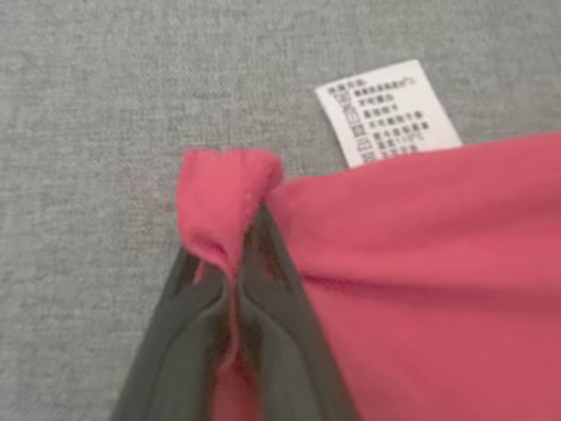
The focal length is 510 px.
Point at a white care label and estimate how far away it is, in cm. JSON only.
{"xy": [386, 111], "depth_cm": 11.3}
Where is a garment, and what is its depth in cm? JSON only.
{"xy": [553, 296], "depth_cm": 9.6}
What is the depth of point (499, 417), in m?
0.088
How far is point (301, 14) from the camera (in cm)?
12.6
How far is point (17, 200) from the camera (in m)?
0.109
